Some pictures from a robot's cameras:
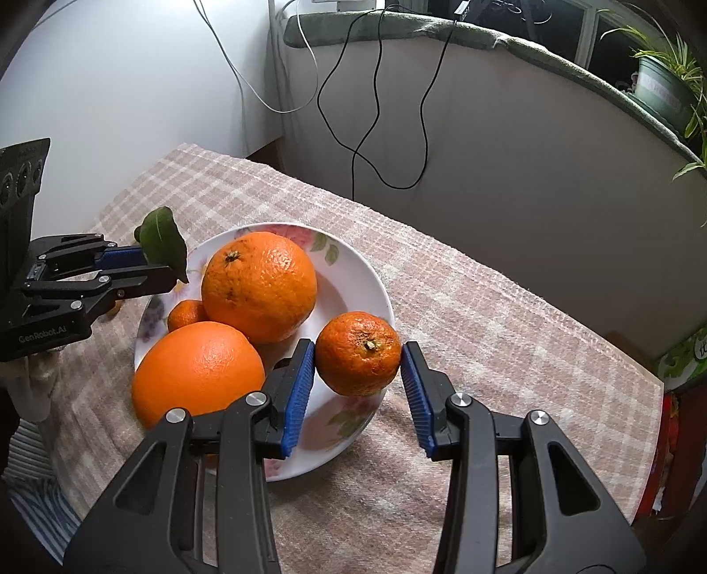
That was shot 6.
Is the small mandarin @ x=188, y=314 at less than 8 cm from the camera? no
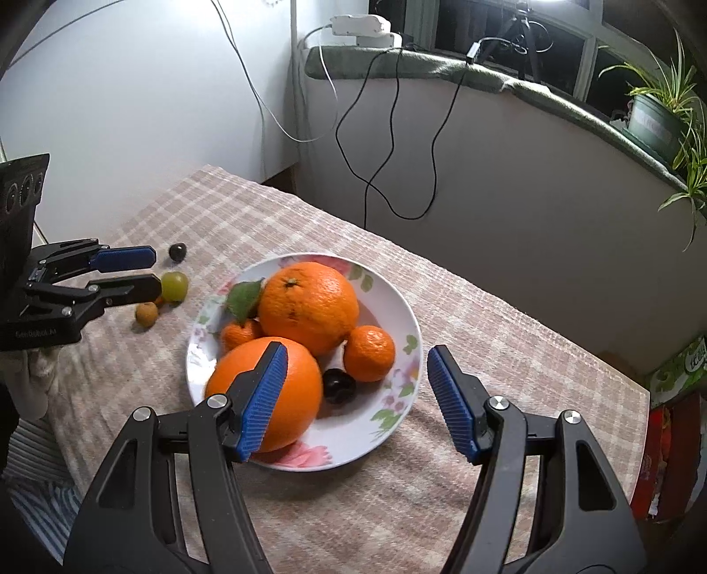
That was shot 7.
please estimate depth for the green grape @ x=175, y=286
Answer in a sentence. Relative to the camera, the green grape @ x=175, y=286 sits at a depth of 23.2 cm.
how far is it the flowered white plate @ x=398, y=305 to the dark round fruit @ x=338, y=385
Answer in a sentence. Between the flowered white plate @ x=398, y=305 and the dark round fruit @ x=338, y=385, the distance is 7.8 cm.
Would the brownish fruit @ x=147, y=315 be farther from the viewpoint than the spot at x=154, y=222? no
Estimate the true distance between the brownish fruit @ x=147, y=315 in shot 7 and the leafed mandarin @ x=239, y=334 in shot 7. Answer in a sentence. Measured point to point, the brownish fruit @ x=147, y=315 in shot 7 and the leafed mandarin @ x=239, y=334 in shot 7 are 13.1 cm apart.
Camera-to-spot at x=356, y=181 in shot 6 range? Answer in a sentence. The spot at x=356, y=181 in shot 6 has a depth from the camera of 60.3 cm.
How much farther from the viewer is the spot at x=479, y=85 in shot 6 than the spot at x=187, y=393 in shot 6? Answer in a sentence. The camera's distance to the spot at x=479, y=85 in shot 6 is greater than its distance to the spot at x=187, y=393 in shot 6 by 21.6 cm.
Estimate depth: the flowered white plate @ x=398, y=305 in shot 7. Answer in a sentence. The estimated depth of the flowered white plate @ x=398, y=305 in shot 7 from the camera is 21.3 cm.
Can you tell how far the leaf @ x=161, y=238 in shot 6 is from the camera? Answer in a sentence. The leaf @ x=161, y=238 in shot 6 has a depth from the camera of 13.2 cm.
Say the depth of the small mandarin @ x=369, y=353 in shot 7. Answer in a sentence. The small mandarin @ x=369, y=353 in shot 7 is at a depth of 16.9 cm.
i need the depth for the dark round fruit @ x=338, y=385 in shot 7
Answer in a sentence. The camera sees the dark round fruit @ x=338, y=385 in shot 7 at a depth of 17.7 cm.
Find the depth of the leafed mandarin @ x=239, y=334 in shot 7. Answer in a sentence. The camera is separated from the leafed mandarin @ x=239, y=334 in shot 7 by 17.9 cm.
